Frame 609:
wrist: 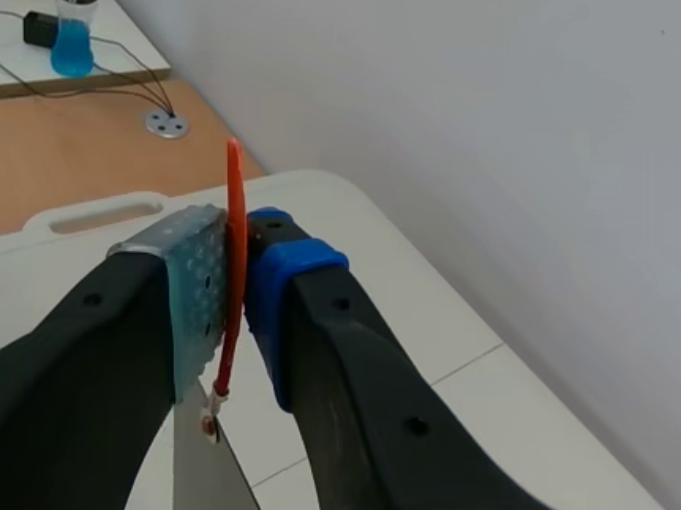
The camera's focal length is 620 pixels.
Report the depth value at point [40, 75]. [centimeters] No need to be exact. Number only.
96
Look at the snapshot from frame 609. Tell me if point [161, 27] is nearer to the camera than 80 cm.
no
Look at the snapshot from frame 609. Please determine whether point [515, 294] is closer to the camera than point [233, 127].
yes
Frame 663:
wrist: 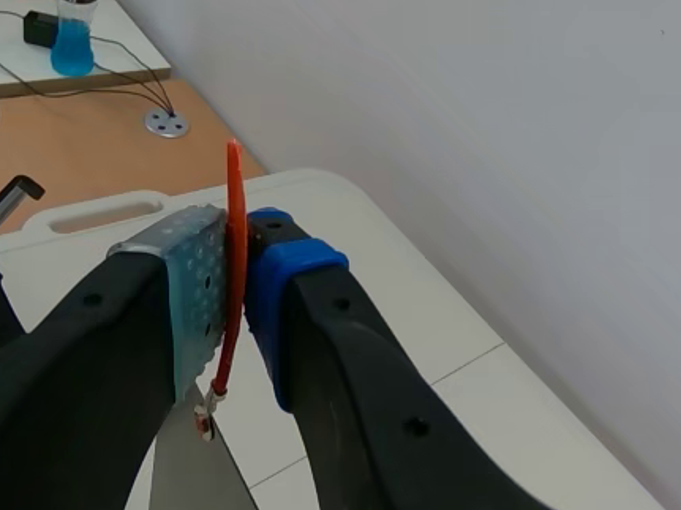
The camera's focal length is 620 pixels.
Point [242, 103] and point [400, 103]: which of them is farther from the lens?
point [242, 103]
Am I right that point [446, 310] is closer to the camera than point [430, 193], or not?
yes
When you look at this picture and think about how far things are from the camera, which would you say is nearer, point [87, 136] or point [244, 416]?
point [244, 416]
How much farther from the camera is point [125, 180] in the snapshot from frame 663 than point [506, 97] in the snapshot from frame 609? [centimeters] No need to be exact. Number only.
23
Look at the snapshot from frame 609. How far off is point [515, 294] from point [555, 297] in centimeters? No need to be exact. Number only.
5
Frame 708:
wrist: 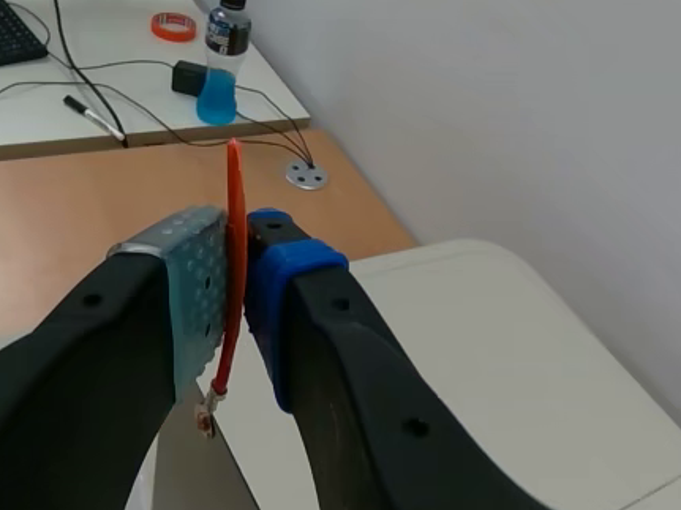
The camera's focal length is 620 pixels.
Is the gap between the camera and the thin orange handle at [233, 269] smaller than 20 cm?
yes
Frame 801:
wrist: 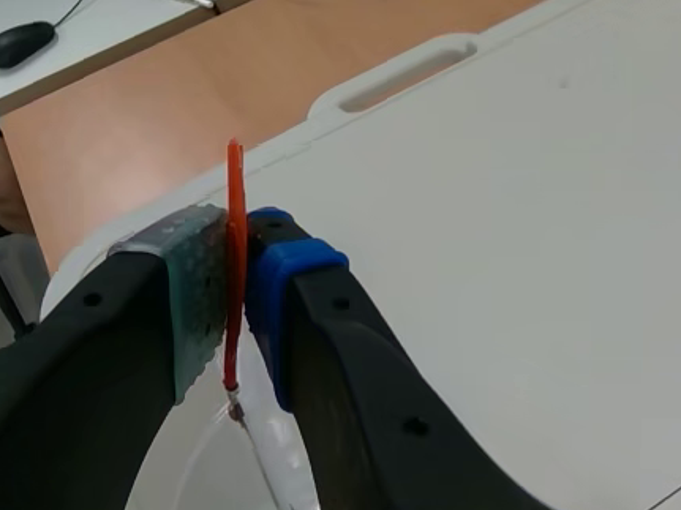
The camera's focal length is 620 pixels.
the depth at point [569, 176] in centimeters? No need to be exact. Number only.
35
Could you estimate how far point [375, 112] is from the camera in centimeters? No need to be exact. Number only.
39
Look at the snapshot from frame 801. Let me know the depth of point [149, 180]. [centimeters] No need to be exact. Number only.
69
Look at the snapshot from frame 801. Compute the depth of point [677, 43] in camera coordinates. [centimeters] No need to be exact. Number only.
39
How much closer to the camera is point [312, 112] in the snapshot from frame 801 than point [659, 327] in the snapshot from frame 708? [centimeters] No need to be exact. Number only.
26
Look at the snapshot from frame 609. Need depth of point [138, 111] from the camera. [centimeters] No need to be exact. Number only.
100
